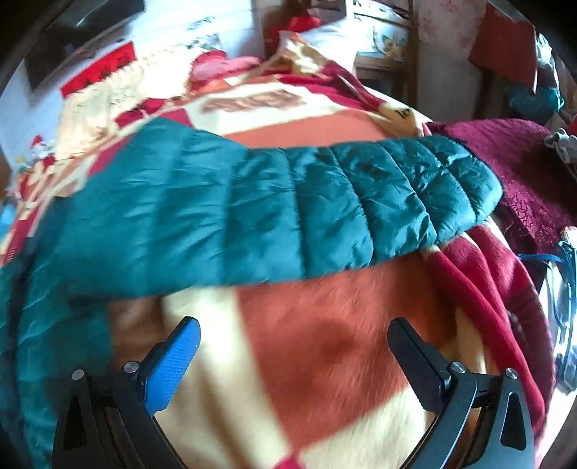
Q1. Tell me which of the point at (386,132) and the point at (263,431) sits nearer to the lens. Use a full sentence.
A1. The point at (386,132) and the point at (263,431) differ in depth, and the closer of them is the point at (263,431).

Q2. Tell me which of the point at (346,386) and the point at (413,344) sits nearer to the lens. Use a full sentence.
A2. The point at (346,386) and the point at (413,344) differ in depth, and the closer of them is the point at (413,344).

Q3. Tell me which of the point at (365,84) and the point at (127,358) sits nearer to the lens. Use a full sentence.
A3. The point at (365,84) and the point at (127,358) differ in depth, and the closer of them is the point at (127,358).

